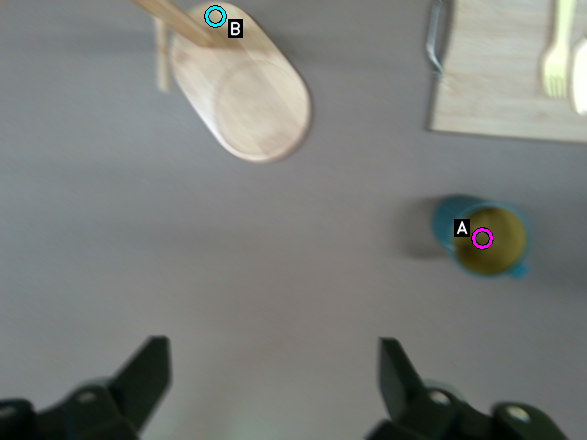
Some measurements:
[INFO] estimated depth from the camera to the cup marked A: 46.3 centimetres
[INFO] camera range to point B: 45.0 centimetres
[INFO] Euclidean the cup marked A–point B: 44.8 centimetres
